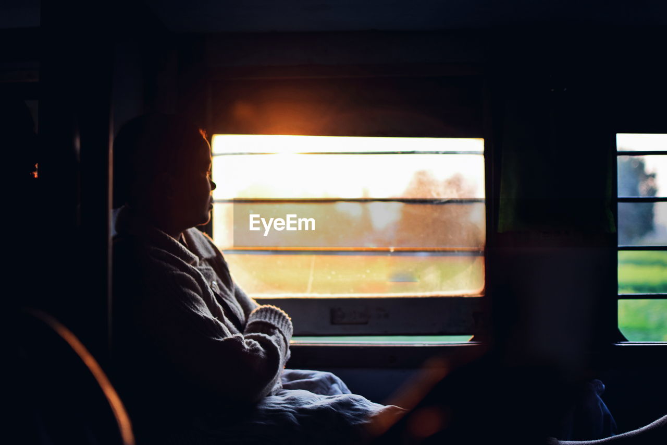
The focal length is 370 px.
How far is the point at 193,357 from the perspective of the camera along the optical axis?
0.83 m

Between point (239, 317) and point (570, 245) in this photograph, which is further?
point (570, 245)

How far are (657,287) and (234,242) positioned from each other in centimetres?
252

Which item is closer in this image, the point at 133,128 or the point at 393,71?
the point at 133,128

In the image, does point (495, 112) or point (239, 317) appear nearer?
point (239, 317)

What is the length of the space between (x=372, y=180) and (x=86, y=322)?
5.55 feet

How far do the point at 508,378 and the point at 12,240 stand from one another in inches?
39.9

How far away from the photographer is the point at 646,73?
2037 millimetres

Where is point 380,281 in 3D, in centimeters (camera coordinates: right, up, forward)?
(27, -34, 212)

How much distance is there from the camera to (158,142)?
3.24 feet

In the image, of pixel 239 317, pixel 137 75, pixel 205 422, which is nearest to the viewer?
pixel 205 422

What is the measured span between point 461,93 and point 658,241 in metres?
1.42

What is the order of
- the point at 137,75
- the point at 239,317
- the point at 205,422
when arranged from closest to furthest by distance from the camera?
the point at 205,422
the point at 239,317
the point at 137,75

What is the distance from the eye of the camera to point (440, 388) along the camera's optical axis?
2.78ft

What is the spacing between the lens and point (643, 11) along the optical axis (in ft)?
5.91

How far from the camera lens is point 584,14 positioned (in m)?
1.84

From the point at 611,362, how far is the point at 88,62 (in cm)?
263

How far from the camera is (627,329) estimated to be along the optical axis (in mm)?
2035

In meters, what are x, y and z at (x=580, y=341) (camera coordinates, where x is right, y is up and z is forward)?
(1.34, -0.64, 2.01)

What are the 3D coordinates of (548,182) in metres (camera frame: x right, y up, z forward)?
(1.11, 0.21, 1.92)

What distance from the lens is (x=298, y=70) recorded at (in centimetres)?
206

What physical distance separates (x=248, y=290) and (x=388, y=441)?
1.42 m

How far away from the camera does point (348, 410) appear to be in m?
0.98
